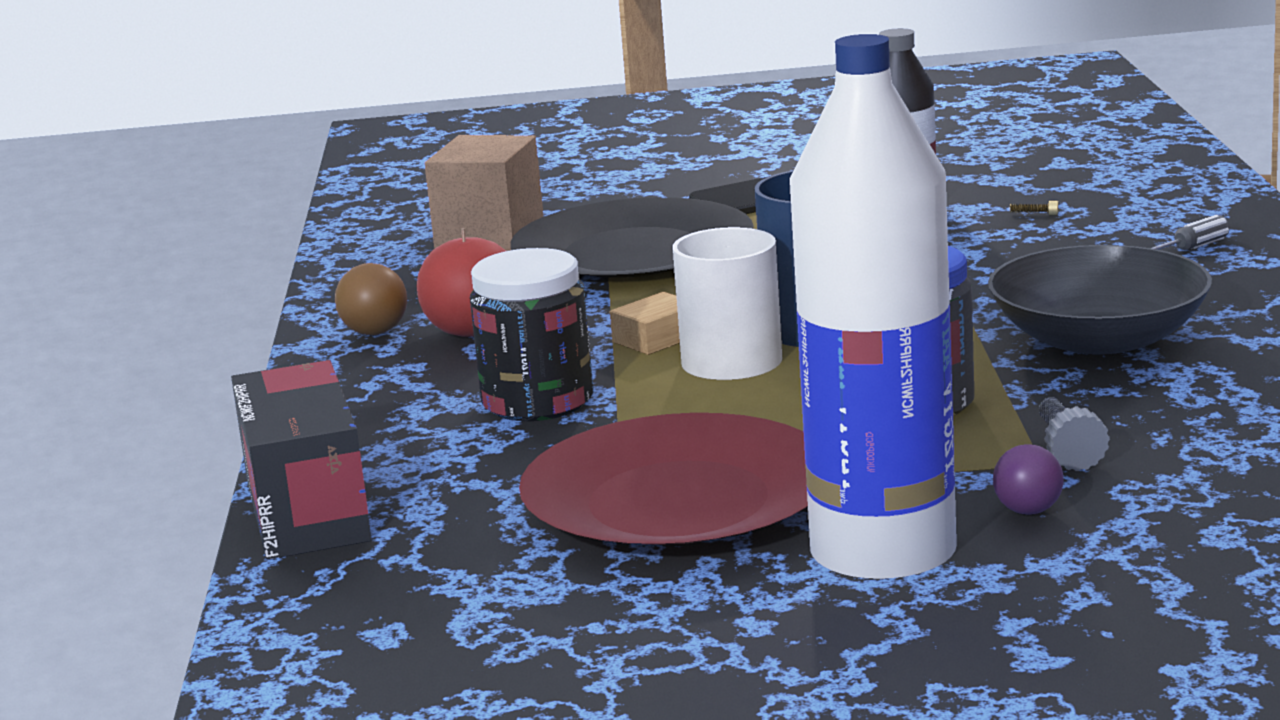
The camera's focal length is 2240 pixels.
Query: Give the 3D distance separating the bolt at (1073, 435) and the mug at (728, 303). Measure in m.
Result: Straight line: 0.29 metres.
Query: Taking depth into account, what's the distance between the surface at (287, 378) and the surface at (1052, 498) (m)?
Result: roughly 0.50 metres
Query: So how far away from us is the bolt at (1073, 435) in this picture (m)?
Result: Estimated at 1.42 metres.
Query: Pick the nearer of the surface at (703, 538) and the mug at (728, 303).
Result: Closer: the surface at (703, 538)
Query: The surface at (958, 271) closer than 1.9 metres to the lens? Reply YES or NO.
Result: YES
